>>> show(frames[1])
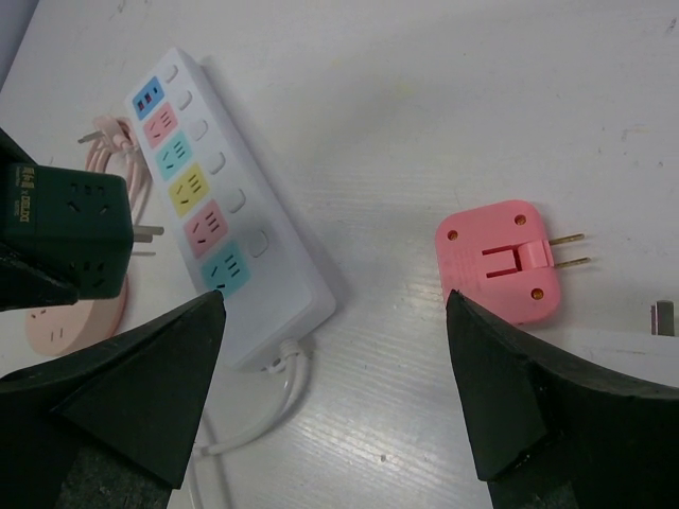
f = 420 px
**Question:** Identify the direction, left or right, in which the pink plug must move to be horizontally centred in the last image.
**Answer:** Left.

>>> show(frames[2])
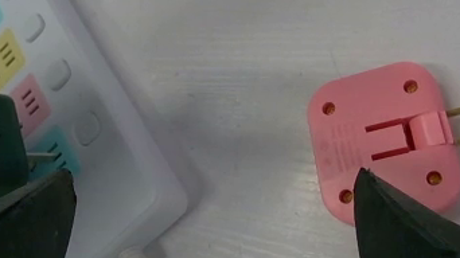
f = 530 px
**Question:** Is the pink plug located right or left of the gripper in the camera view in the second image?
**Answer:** Right.

